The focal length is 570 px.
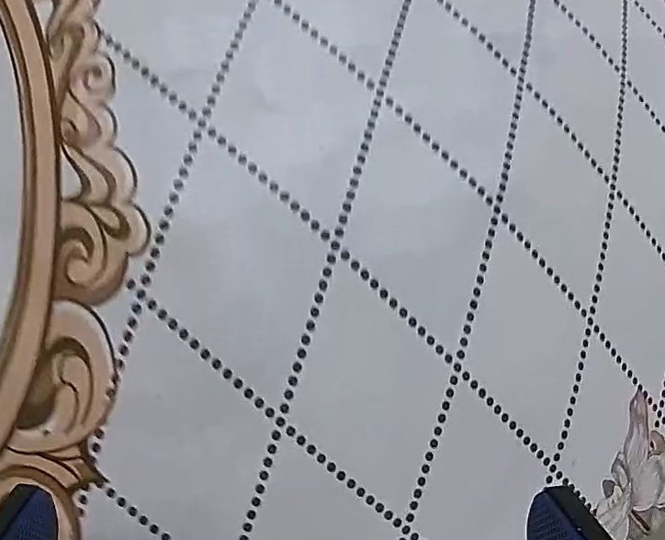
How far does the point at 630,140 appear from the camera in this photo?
244 mm

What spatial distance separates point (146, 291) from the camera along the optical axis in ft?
0.596

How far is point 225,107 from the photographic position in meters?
0.196

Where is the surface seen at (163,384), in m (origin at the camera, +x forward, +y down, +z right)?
(0.180, 0.038, -0.056)

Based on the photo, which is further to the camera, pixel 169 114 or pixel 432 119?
pixel 432 119

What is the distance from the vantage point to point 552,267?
223 millimetres

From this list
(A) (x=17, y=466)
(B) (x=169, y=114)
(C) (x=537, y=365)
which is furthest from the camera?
(C) (x=537, y=365)

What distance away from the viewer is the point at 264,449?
185mm

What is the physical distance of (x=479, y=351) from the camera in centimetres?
20.9

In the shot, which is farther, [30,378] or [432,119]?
[432,119]

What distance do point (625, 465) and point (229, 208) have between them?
203mm

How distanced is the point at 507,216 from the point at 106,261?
5.99 inches

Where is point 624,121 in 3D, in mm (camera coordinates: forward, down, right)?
(245, -75, 143)

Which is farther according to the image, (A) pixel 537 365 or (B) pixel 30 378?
(A) pixel 537 365

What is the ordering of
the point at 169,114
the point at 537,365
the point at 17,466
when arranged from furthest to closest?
the point at 537,365, the point at 169,114, the point at 17,466

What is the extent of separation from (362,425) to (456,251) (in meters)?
0.074

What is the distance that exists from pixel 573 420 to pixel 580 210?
0.089 meters

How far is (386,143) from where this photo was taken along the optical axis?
0.210 meters

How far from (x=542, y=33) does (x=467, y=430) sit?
0.596ft

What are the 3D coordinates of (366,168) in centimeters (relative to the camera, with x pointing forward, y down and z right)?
(20.6, -3.7, 1.3)

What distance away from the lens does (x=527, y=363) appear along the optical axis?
0.214 m

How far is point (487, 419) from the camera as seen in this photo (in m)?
0.207

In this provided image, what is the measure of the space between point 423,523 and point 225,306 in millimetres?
109
